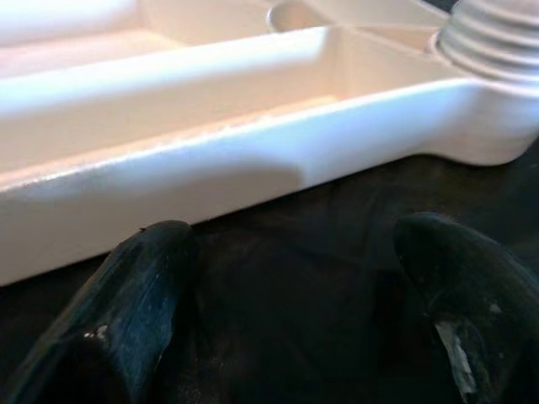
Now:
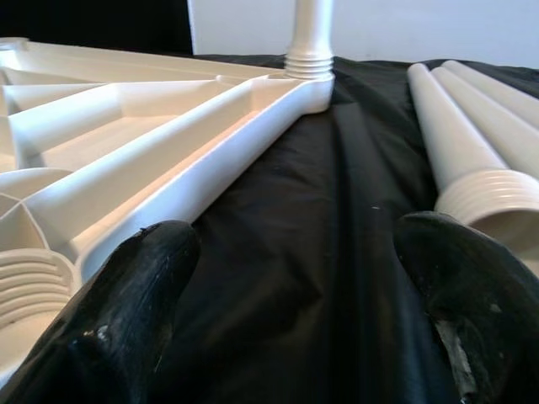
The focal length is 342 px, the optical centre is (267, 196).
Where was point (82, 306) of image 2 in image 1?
on the gripper
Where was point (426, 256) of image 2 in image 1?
on the gripper
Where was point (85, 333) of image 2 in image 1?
on the gripper
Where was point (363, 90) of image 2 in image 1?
out of view
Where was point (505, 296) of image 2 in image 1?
on the gripper
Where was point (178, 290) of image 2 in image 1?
on the gripper
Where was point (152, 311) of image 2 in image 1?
on the gripper
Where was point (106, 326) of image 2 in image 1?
on the gripper
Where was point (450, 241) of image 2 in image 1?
on the gripper
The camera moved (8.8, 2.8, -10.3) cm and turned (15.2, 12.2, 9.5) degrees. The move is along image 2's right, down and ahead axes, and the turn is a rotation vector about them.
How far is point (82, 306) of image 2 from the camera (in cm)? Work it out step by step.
Same point in image 1: it moves with the camera, so can't triangulate
Estimated depth ≈ 6.0 cm
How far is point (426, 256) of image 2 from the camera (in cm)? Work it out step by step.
Same point in image 1: it moves with the camera, so can't triangulate
Estimated depth ≈ 8.5 cm
